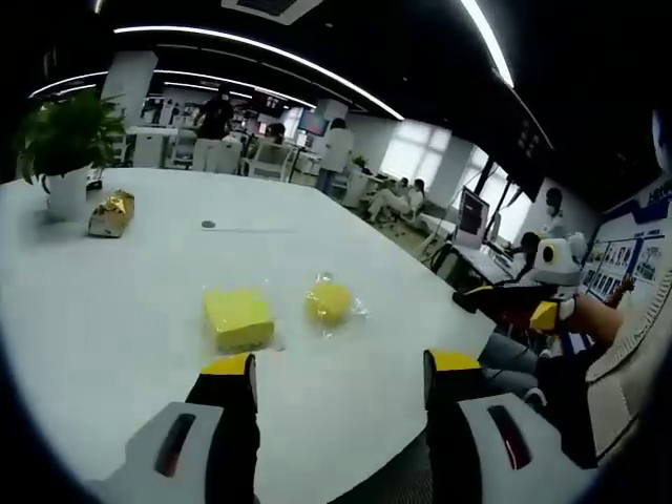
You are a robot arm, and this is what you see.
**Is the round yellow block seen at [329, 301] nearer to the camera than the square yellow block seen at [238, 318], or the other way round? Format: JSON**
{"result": "square yellow block"}

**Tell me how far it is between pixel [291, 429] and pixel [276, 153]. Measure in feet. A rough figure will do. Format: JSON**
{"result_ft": 10}

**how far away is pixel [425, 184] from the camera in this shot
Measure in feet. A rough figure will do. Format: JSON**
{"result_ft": 16}

